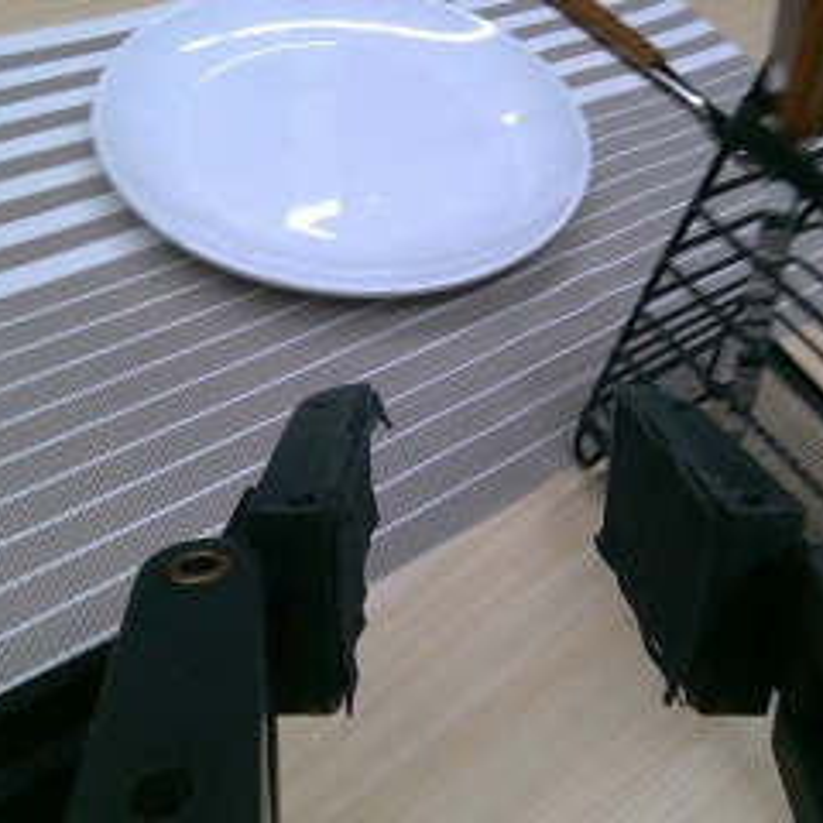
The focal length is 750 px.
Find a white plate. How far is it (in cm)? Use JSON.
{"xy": [344, 138], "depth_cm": 31.6}
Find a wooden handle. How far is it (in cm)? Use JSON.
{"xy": [814, 42], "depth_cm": 12.9}
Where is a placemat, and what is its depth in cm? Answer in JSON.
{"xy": [60, 375], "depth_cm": 23.9}
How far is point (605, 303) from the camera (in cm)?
29.0
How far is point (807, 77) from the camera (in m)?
0.133
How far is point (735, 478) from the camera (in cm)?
7.8
